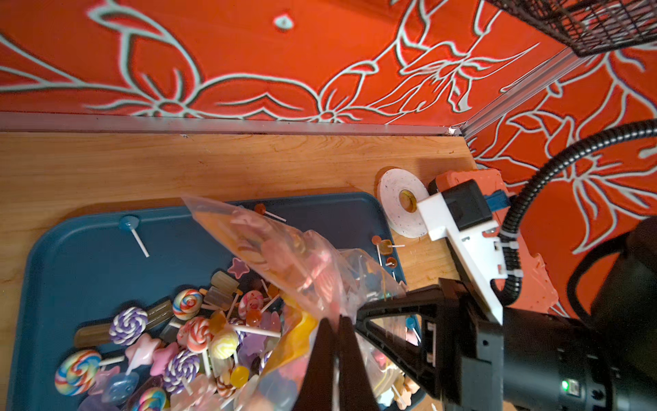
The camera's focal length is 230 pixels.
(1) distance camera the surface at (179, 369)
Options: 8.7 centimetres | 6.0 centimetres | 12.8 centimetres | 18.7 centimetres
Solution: 18.7 centimetres
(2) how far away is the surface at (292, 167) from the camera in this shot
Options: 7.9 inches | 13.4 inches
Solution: 13.4 inches
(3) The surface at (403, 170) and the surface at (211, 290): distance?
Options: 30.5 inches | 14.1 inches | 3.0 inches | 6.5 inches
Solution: 14.1 inches
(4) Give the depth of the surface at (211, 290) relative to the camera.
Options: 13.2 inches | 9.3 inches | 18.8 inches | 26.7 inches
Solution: 9.3 inches
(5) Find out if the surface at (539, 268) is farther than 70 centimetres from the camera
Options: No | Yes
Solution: No
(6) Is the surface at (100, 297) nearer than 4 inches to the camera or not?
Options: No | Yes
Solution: No
